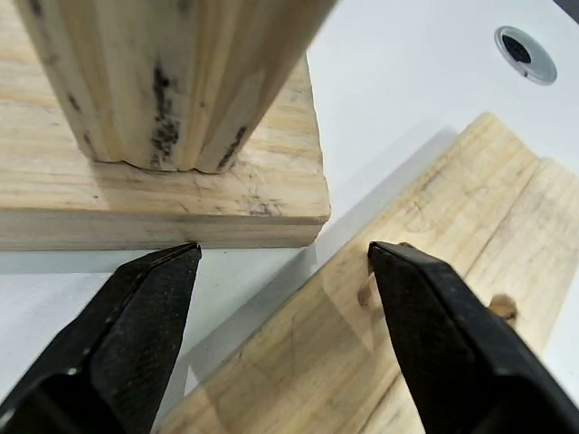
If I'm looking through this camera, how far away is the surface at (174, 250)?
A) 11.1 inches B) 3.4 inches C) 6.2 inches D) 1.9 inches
B) 3.4 inches
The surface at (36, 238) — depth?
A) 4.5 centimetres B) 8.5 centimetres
B) 8.5 centimetres
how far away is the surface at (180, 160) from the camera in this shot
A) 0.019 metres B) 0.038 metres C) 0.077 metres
C) 0.077 metres
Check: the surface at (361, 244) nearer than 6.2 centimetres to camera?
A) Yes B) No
B) No
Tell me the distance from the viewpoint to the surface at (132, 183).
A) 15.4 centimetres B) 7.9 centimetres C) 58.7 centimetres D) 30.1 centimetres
B) 7.9 centimetres
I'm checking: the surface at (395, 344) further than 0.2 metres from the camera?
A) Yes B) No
B) No
